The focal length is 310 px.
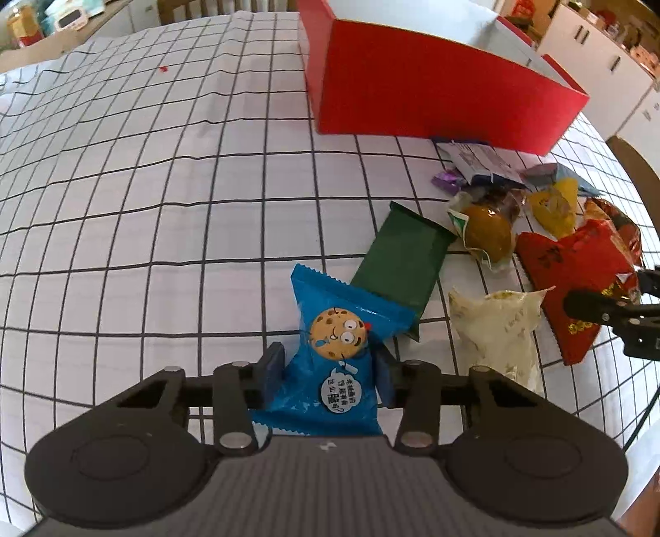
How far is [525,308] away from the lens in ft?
0.48

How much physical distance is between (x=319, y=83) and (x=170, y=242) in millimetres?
160

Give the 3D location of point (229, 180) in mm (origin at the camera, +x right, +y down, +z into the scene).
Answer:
(-72, -70, 215)

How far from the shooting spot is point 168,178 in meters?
0.21

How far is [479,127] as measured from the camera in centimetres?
24.5

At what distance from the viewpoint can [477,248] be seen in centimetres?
19.1

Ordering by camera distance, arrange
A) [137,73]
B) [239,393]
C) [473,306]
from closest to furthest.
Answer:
[239,393] < [473,306] < [137,73]

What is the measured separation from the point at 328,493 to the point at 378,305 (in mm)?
108

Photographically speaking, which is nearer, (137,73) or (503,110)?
(503,110)

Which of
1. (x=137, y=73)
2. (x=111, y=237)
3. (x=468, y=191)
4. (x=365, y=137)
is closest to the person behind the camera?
(x=111, y=237)

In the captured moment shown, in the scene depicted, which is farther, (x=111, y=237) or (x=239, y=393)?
(x=111, y=237)

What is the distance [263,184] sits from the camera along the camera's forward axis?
0.712ft

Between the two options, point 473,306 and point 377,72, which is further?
point 377,72

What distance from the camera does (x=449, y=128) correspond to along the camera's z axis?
0.25m

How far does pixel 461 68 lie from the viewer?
0.18 m

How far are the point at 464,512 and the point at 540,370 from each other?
0.652 feet

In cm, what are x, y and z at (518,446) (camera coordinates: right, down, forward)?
(4.2, 3.7, 5.0)

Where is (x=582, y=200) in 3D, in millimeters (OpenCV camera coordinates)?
(308, -90, 270)

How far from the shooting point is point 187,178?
0.699ft

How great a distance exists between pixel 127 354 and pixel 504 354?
0.22 metres

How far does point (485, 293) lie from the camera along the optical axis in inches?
7.92

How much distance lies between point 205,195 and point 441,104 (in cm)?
20.3

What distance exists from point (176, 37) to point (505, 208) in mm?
493
